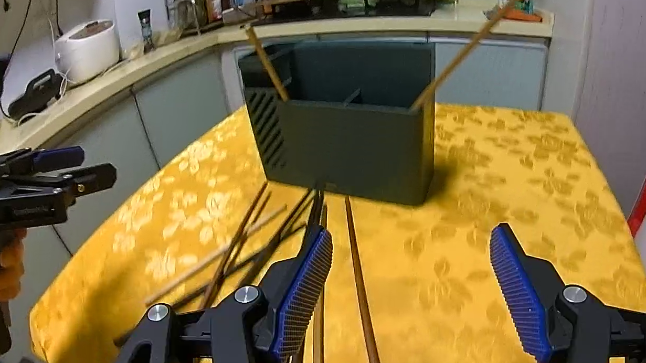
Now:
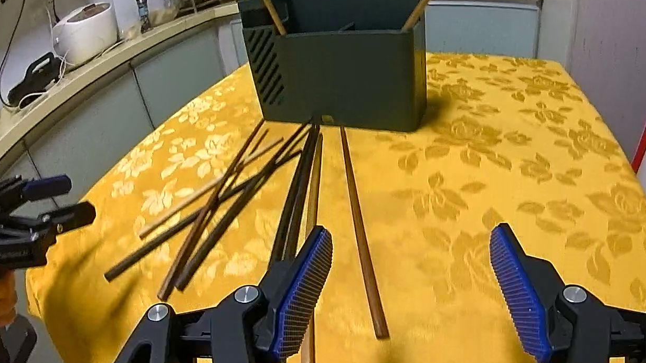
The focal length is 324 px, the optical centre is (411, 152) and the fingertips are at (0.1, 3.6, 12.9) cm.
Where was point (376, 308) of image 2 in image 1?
out of view
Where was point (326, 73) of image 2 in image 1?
[330, 144]
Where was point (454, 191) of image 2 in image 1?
[459, 280]
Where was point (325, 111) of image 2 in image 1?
[329, 179]
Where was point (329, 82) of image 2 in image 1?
[333, 153]
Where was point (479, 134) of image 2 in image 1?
[486, 210]
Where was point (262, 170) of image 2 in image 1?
[267, 245]
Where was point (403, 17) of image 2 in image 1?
[412, 94]
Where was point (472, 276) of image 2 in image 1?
out of view
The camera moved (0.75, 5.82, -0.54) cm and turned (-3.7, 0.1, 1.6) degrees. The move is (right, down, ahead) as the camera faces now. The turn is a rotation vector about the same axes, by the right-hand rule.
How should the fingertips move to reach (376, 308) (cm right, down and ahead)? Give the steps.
In image 1: out of view, so can't triangulate
Depth by eye ≈ 17.9 cm
Right of the camera ≈ -2.1 cm
Down from the camera ≈ 9.5 cm
Offset = (right, down, depth) − fingertips = (-2.1, 9.5, 17.9) − (0.1, 3.6, 12.9) = (-2.2, 5.9, 5.0) cm
Would closing now pinch that exact spot? no
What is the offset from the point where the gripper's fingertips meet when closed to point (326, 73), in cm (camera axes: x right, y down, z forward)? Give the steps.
In image 1: (330, 144)
Lens distortion: too large to triangulate
Depth by eye ≈ 33.5 cm
Right of the camera ≈ -9.2 cm
Down from the camera ≈ -8.5 cm
Offset = (right, down, depth) − fingertips = (-9.2, -8.5, 33.5) − (0.1, 3.6, 12.9) = (-9.3, -12.1, 20.6) cm
Would closing now pinch that exact spot? no
